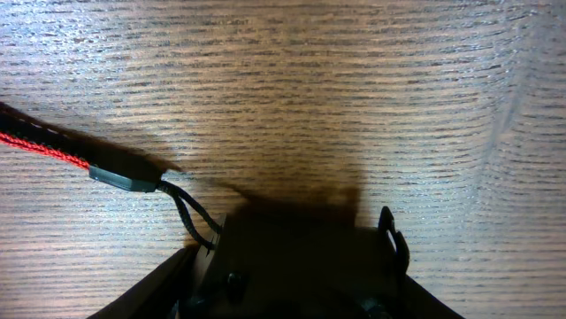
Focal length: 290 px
Q: is point [298, 237] closer than 100mm to the camera
A: yes
Q: Does point [555, 191] appear closer to the camera than point [279, 14] in this picture?
A: no
Q: How far does point [26, 79] lie from the point of view of this shot?
A: The camera is 70mm from point [26, 79].
Q: how far apart point [26, 79] and point [279, 31]
A: They're about 64mm apart.
Q: I want to know how far point [53, 56] is from the camera.
A: Looks like 68mm.
Q: Depth of point [279, 31] from the viewer?
A: Point [279, 31] sits about 65mm away.
